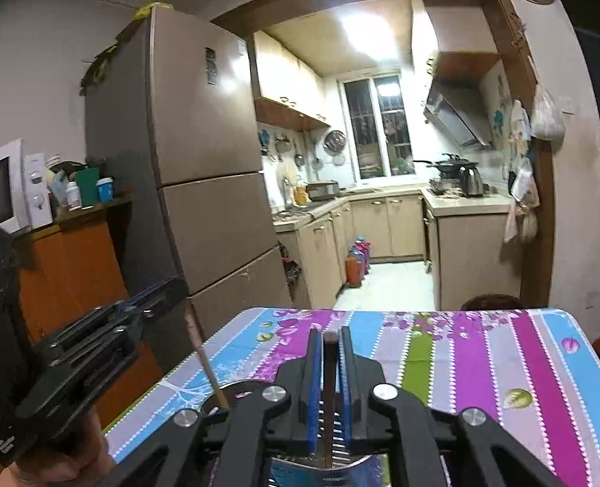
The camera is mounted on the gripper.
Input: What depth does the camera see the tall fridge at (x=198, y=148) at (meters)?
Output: 0.906
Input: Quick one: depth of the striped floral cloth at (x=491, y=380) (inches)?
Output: 11.9
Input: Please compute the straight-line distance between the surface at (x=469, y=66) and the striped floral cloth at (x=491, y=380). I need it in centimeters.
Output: 181.4
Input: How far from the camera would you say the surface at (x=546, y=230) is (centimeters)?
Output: 95.2
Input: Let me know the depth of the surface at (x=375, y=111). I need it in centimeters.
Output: 314.1
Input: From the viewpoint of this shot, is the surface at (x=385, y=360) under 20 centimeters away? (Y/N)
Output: N
